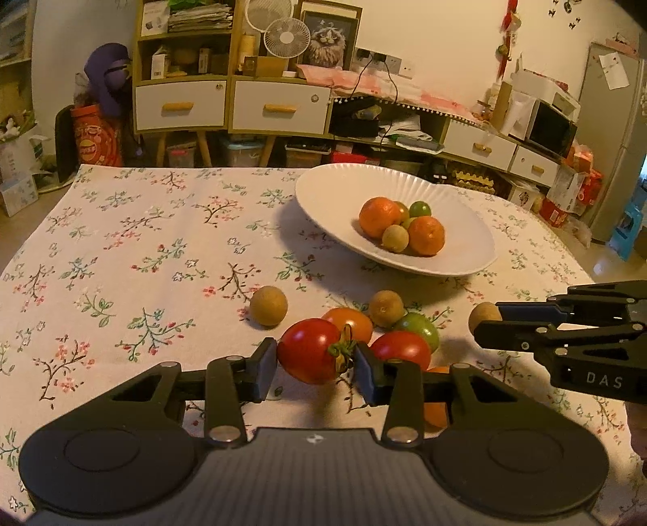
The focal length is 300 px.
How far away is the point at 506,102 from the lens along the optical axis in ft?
3.539

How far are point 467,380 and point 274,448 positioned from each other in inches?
2.41

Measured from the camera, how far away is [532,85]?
102.6 centimetres

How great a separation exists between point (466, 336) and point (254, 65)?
3.608 feet

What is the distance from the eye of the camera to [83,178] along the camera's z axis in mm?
314

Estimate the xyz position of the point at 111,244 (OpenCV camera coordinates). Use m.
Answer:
(-0.192, -0.031, 0.237)

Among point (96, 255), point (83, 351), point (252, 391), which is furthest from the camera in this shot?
point (96, 255)

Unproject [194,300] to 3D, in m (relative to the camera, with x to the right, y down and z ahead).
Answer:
(-0.088, 0.017, 0.208)

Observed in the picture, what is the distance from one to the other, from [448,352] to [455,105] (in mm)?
1365

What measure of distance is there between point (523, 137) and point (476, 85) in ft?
1.241

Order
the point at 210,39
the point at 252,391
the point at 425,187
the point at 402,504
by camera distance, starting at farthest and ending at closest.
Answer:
the point at 210,39, the point at 425,187, the point at 252,391, the point at 402,504

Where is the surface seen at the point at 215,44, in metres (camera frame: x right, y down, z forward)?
(-0.389, -0.918, 0.879)

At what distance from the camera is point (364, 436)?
0.060m

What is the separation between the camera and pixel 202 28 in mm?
730

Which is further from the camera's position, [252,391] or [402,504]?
[252,391]

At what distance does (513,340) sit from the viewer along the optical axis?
0.145 metres

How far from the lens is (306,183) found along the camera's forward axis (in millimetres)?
294

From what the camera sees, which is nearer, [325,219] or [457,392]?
[457,392]

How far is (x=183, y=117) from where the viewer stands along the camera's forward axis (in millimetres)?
946

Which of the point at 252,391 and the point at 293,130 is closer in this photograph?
the point at 252,391

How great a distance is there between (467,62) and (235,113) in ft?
4.019

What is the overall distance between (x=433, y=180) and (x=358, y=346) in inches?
51.73

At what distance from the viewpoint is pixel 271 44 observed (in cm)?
93.2
